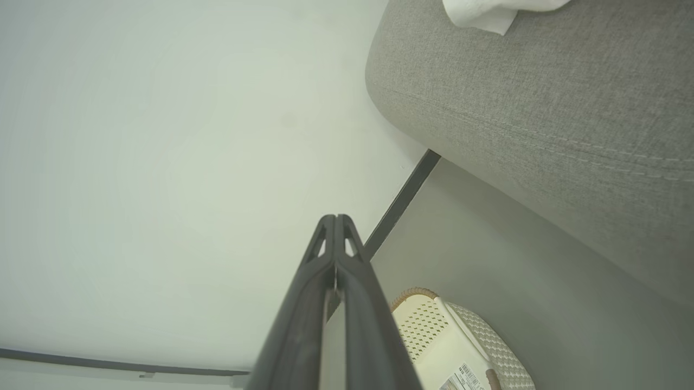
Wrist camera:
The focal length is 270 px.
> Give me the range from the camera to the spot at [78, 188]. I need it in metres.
Approximately 0.502 m.
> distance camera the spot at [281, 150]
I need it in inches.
About 22.4 in.
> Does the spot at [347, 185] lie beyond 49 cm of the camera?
yes
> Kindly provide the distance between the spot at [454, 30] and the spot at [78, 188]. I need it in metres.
~0.696 m
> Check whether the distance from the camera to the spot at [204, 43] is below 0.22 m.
no
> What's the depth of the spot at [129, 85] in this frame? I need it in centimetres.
43.8 cm from the camera.
